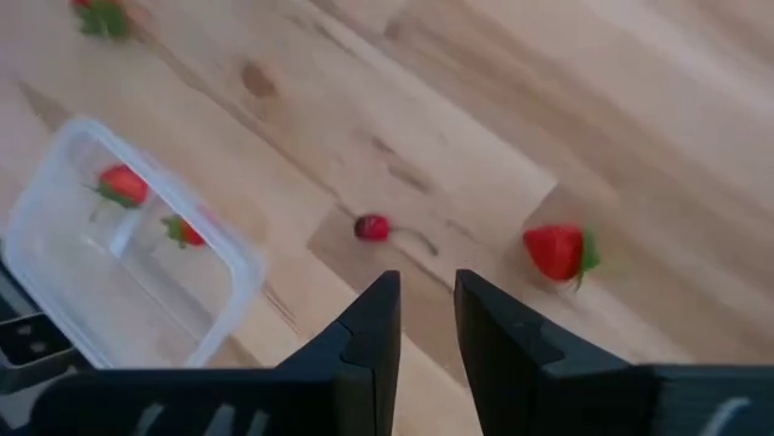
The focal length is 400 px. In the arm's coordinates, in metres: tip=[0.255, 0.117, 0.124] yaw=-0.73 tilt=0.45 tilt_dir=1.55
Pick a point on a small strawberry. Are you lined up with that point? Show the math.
Small strawberry: pixel (375, 229)
Where the gripper would land: (481, 246)
Error right in the picture ≈ -0.062 m
Error up in the picture ≈ 0.010 m
Picture right, in the arm's axes = (cos(yaw), sin(yaw)) = (cos(-0.73), sin(-0.73)) = (0.745, -0.667)
Picture up, in the arm's axes = (-sin(yaw), cos(yaw)) = (0.667, 0.745)
Move = error right · picture right + error up · picture up = -0.062 · (0.745, -0.667) + 0.010 · (0.667, 0.745) = (-0.040, 0.049) m
New position = tip + move = (0.255, 0.117) + (-0.040, 0.049) = (0.215, 0.166) m
Length of the move = √((-0.040)² + 0.049²) = 0.063 m
Lined up (within 0.02 m)? 0.063 ≥ 0.02, so no
